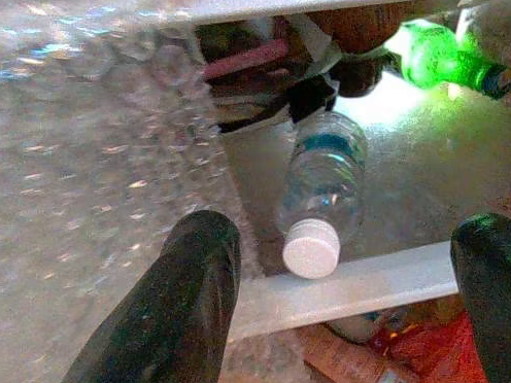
how wide would u say the white cap is
A rough figure will do.
About 3 cm.
If I drew a straight line from the white cap seen at (310, 254) to the green bottle seen at (424, 51), how long would it be? A rough figure will do.
About 32 cm.
So how far away from us is the white cap in this picture? A rough figure will do.
About 25 cm.
